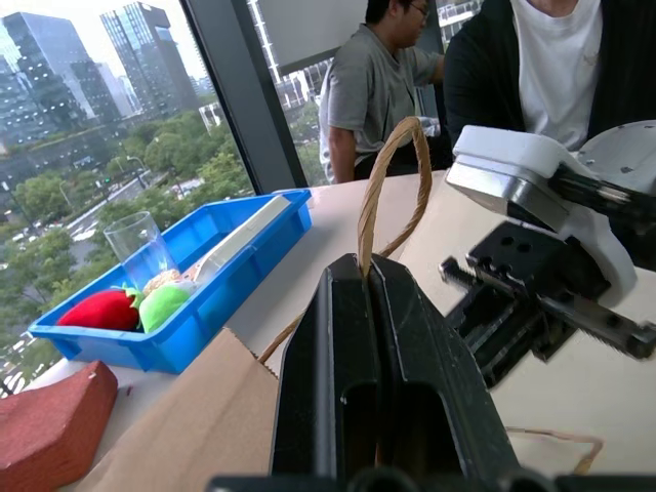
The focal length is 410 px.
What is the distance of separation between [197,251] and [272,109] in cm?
71.3

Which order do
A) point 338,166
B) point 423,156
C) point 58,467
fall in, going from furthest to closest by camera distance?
point 338,166 → point 58,467 → point 423,156

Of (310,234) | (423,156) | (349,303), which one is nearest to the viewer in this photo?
(349,303)

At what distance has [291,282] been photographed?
19.67 inches

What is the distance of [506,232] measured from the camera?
0.179 meters

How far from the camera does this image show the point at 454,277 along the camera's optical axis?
0.210 meters

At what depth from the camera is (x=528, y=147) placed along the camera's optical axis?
0.141 metres

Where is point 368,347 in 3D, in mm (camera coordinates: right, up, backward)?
(7, -15, -63)

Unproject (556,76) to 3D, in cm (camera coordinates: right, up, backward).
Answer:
(51.2, 39.1, -88.9)

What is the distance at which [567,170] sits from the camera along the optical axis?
0.465 feet

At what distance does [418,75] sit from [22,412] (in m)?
1.440

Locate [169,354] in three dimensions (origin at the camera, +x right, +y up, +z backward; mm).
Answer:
(-152, -100, -392)

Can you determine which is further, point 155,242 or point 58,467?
point 155,242

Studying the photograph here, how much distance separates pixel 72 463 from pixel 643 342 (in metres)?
0.384

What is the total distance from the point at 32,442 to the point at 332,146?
44.11 inches

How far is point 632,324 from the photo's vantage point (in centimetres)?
13.8

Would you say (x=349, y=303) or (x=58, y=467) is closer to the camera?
(x=349, y=303)

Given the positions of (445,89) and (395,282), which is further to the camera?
(445,89)

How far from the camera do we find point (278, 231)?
54.8cm

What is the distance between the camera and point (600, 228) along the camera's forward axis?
0.153 meters

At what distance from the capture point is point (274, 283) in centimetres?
50.8

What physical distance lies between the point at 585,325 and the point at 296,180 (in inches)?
47.40

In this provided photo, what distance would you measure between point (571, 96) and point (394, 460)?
1.065 metres
